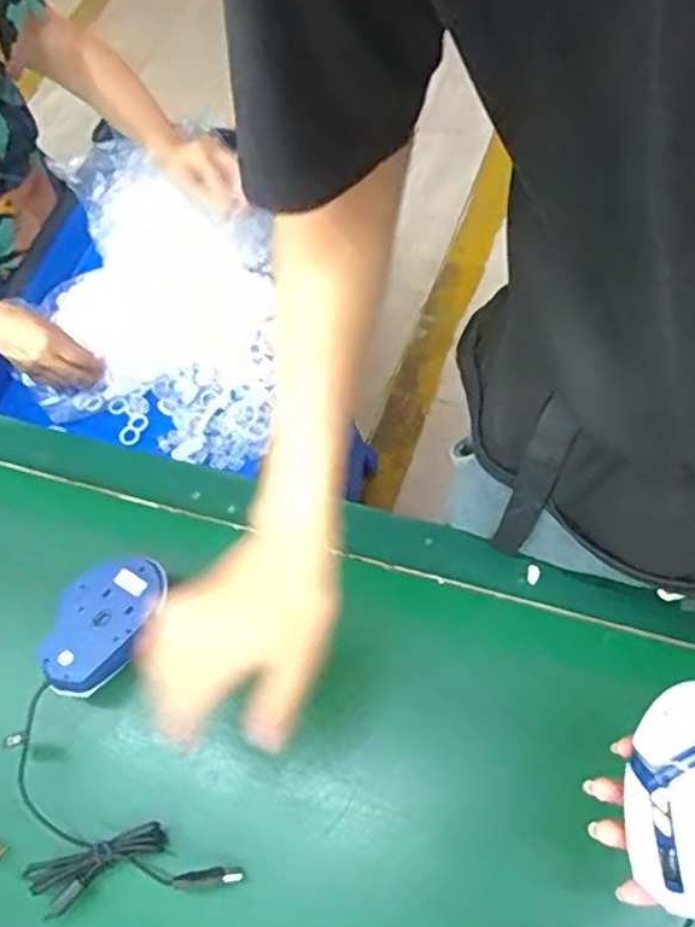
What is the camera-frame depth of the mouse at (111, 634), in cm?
57.2
